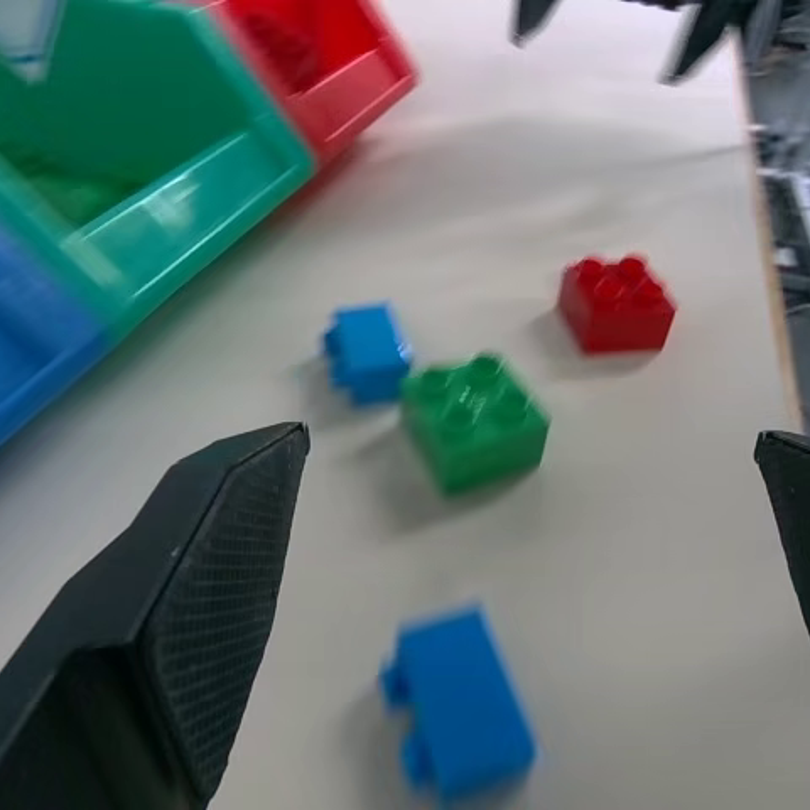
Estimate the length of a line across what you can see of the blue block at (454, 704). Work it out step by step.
Real size: about 2.0 cm
Opposite edges: (412, 718), (512, 687)
Apparent size = sqrt((512 - 412)^2 + (718 - 687)^2) = 105 px
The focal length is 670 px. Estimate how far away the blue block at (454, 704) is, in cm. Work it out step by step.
Depth = focal length * real size / apparent size = 670 * 2.0 / 105 = 12.8 cm
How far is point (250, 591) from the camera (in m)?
0.078
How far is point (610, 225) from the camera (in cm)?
31.0
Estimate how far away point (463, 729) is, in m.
0.127
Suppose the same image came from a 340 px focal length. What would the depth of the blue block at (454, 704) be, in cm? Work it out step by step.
Depth = focal length * real size / apparent size = 340 * 2.0 / 105 = 6.5 cm
